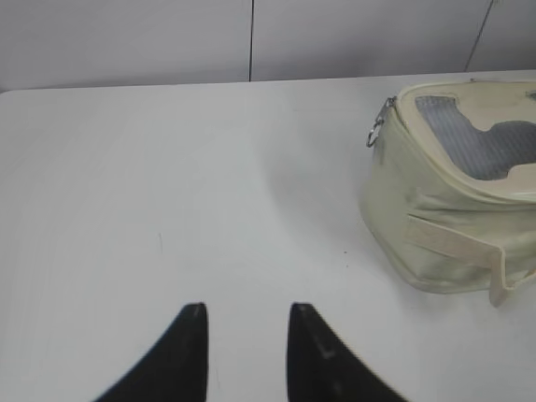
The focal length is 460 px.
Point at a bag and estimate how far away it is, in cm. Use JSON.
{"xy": [447, 206], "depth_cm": 37.6}
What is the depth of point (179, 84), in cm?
74.0
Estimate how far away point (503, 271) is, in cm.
39.2
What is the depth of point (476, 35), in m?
0.781
